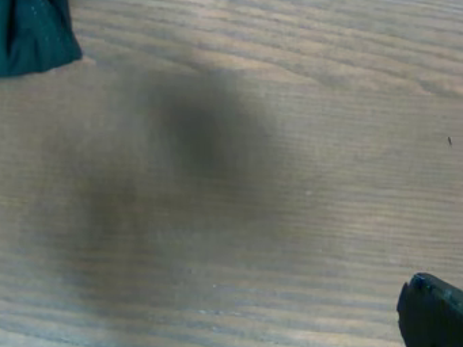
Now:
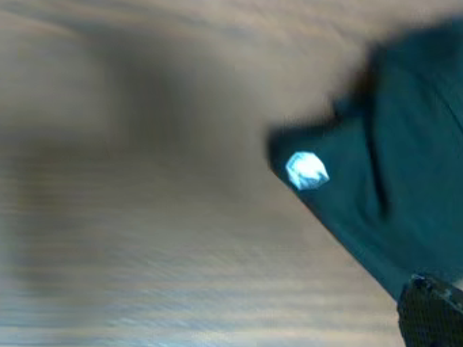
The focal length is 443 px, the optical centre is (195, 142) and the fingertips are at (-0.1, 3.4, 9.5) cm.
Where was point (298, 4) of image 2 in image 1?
[385, 61]
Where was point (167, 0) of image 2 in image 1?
[274, 51]
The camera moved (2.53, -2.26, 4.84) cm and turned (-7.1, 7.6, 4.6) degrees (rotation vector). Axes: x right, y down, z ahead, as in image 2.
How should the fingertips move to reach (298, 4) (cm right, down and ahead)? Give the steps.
In image 1: (385, 61)
Lens distortion: small, but the shift is too small to rely on once the turn is undone
Depth: about 29.3 cm
Right of the camera = (x - centre x) * depth / focal length = (298 - 195) * 29.3 / 443 = 6.8 cm
Down from the camera = (y - centre y) * depth / focal length = (4 - 142) * 29.3 / 443 = -9.1 cm
From the fingertips = (right, down, depth) - fingertips = (6.8, -9.1, 29.3) - (-0.1, 3.4, 9.5) = (6.9, -12.5, 19.8) cm
Between the fingers? no
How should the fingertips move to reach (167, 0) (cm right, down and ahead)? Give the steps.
In image 1: (274, 51)
Lens distortion: small
Corrected for the turn = (274, 51) rotated by (7.1, -7.6, -4.6) degrees = (206, -10)
Parallax in x = 206 - 167 = 39 px
Pixels from centre = 206 - 195 = 11 px
Depth = (focal length * move right - pixels from centre * move ahead) / parallax = (443 * 2.53 - 11 * 4.84) / 39 = (1120.79 - 53.24) / 39 = 1067.55 / 39 = 27.4 cm
Right of the camera = (x - centre x) * depth / focal length = (167 - 195) * 27.4 / 443 = -1.7 cm
Down from the camera = (y - centre y) * depth / focal length = (0 - 142) * 27.4 / 443 = -8.8 cm
From the fingertips = (right, down, depth) - fingertips = (-1.7, -8.8, 27.4) - (-0.1, 3.4, 9.5) = (-1.6, -12.2, 17.9) cm
Between the fingers? no
